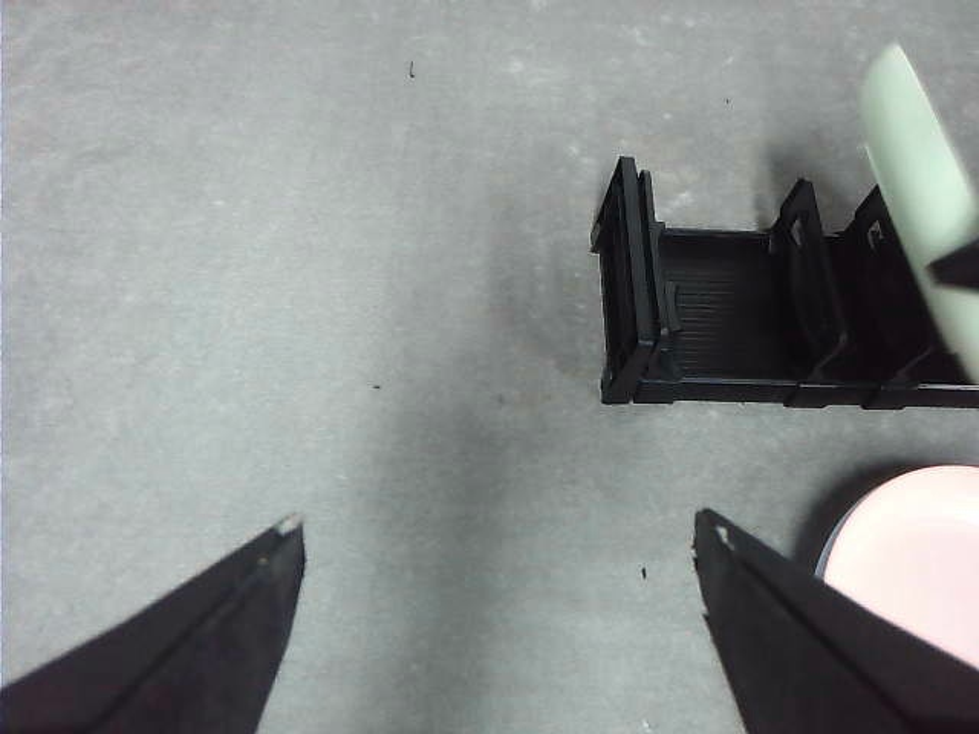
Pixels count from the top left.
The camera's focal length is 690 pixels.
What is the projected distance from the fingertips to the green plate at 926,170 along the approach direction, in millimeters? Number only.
208
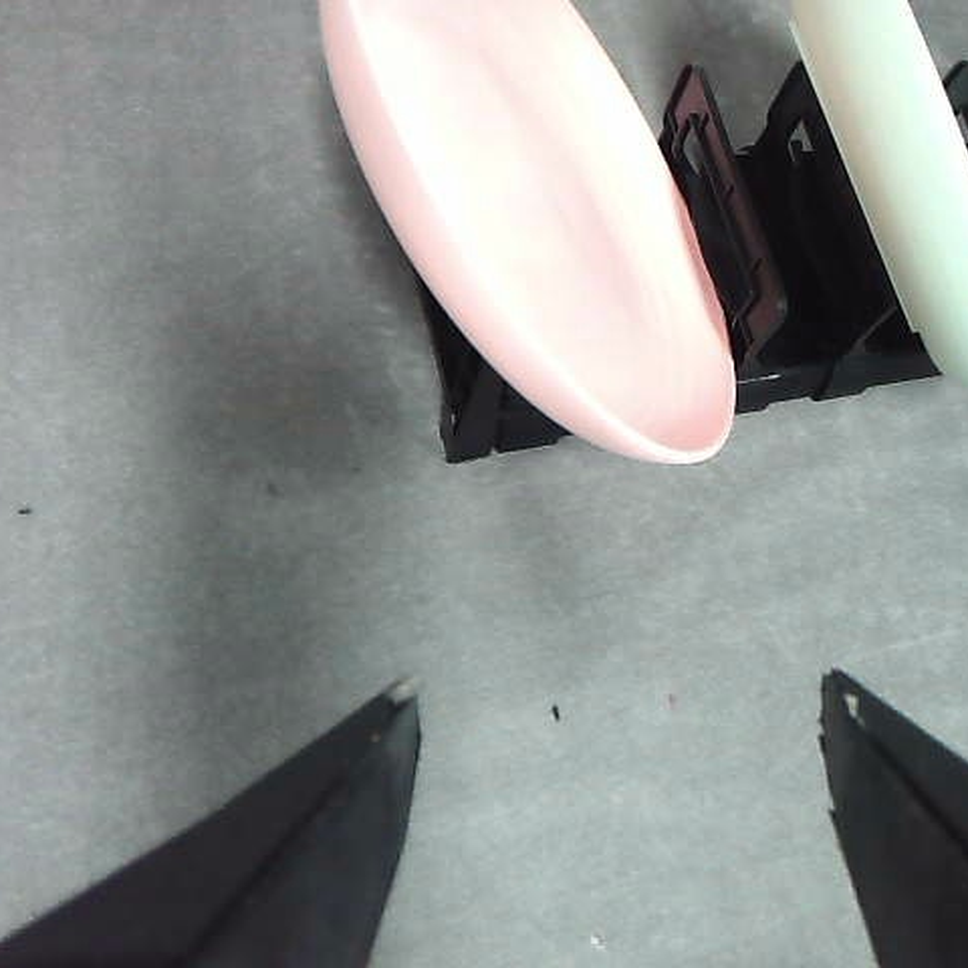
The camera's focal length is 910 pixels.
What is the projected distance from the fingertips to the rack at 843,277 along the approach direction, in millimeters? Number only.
256
